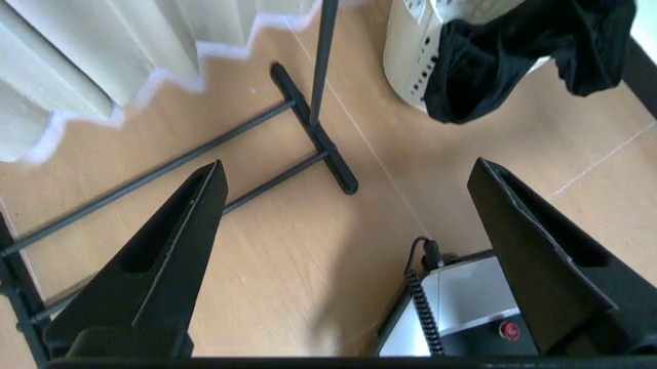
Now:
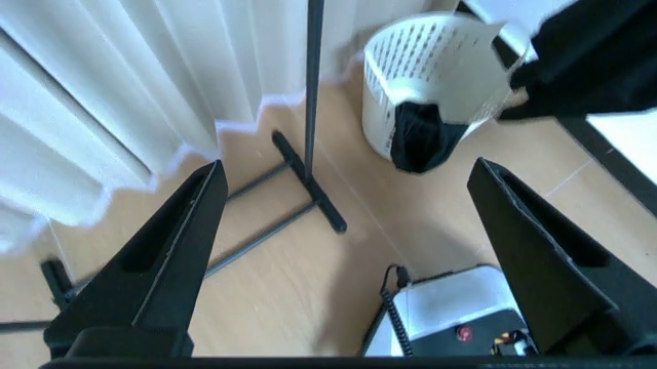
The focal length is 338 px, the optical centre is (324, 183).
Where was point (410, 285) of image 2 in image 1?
[441, 265]
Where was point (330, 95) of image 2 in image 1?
[344, 21]
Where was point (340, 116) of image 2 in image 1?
[356, 49]
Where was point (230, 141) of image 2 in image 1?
[215, 70]
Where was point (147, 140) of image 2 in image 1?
[102, 57]
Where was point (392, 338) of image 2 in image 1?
[417, 331]
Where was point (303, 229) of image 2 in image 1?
[304, 186]
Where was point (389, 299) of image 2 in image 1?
[417, 283]
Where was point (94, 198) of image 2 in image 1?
[40, 130]
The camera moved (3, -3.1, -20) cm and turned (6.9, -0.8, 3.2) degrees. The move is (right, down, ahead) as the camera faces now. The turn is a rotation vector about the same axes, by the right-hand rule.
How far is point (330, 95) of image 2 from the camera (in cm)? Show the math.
Match in image 1: (344, 21)
Lens distortion: small
Corrected for the turn = (344, 21) rotated by (-6.9, 0.8, -3.2) degrees = (340, 67)
Disparity in y = 67 - 95 = -28 px
Pixels from centre = 67 - 183 = -116 px
Depth = (focal length × move down - pixels from centre × move ahead) / disparity = (338 × (-3.1) - (-116) × (-20)) / (-28) = (-1047.8 - 2320) / (-28) = -3367.8 / (-28) = 120.3 cm
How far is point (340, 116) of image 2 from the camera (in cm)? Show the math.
Match in image 1: (356, 49)
Lens distortion: small
Corrected for the turn = (356, 49) rotated by (-6.9, 0.8, -3.2) degrees = (353, 92)
Disparity in y = 92 - 116 = -24 px
Pixels from centre = 92 - 183 = -91 px
Depth = (focal length × move down - pixels from centre × move ahead) / disparity = (338 × (-3.1) - (-91) × (-20)) / (-24) = (-1047.8 - 1820) / (-24) = -2867.8 / (-24) = 119.5 cm
